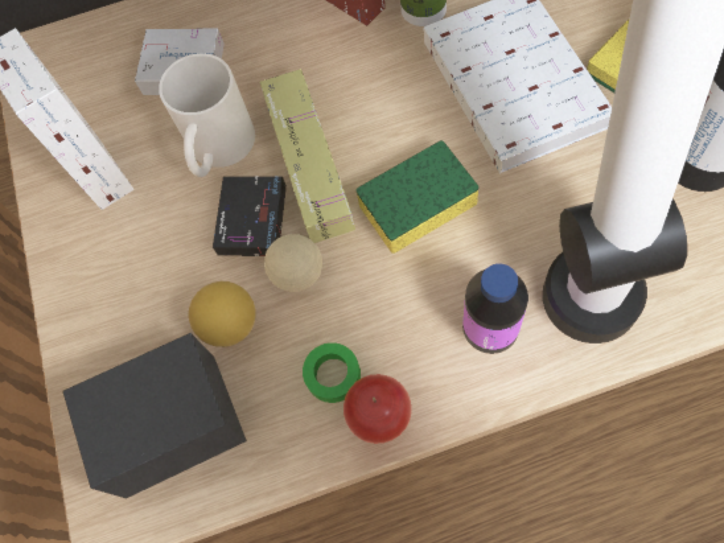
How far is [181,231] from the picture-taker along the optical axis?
2.613ft

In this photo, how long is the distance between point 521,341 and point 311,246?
221 mm

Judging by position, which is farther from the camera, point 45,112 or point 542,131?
point 542,131

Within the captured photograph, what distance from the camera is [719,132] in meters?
0.67

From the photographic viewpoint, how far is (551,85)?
0.79m

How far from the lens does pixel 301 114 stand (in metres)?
0.79

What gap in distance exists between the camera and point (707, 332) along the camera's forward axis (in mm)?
700

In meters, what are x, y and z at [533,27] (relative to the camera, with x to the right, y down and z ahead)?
(0.190, -0.272, 0.825)

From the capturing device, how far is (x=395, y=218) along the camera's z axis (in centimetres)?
73.7

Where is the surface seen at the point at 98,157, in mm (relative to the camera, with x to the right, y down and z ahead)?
(-262, -113, 752)

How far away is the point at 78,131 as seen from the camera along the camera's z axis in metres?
0.71

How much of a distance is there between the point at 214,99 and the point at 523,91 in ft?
1.10

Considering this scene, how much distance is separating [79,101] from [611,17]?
24.50 inches

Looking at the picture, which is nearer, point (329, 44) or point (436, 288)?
point (436, 288)

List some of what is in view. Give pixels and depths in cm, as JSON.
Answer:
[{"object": "book", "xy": [517, 78], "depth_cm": 80.0}, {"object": "box", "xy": [152, 418], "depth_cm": 64.0}, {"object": "bottle", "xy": [494, 308], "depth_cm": 62.6}]

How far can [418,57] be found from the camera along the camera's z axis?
2.808ft

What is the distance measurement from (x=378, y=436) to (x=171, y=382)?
0.607ft
